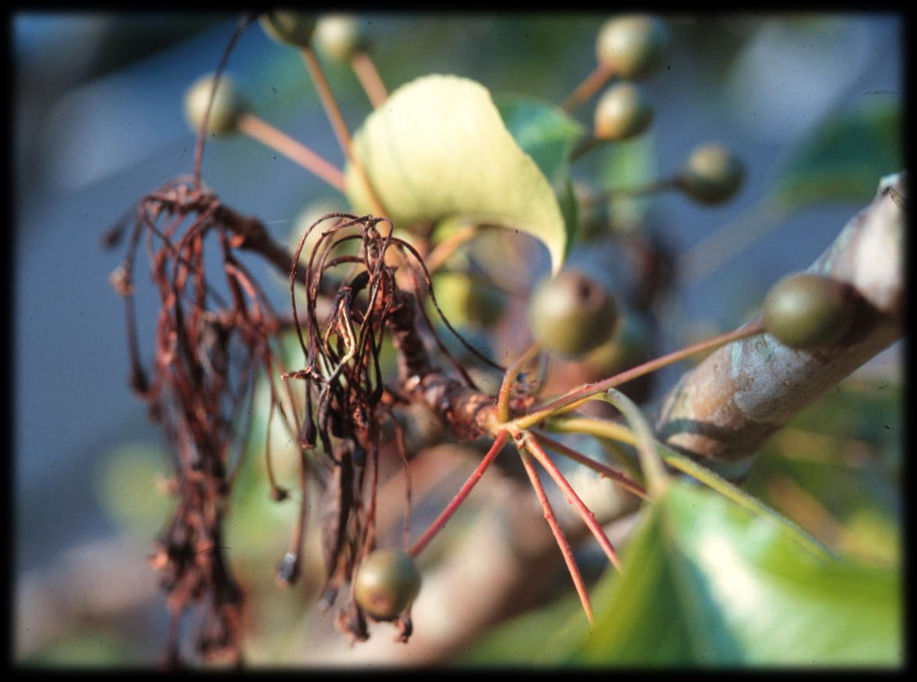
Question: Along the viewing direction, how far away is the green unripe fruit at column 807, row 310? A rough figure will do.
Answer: Depth: 16 centimeters.

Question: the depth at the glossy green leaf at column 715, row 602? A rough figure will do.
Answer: Roughly 15 centimeters from the viewpoint.

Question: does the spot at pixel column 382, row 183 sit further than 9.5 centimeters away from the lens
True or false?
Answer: True.

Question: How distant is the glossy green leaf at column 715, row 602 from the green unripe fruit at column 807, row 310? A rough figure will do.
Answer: My estimate is 4 centimeters.

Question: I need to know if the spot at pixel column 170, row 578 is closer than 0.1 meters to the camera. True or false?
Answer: False.

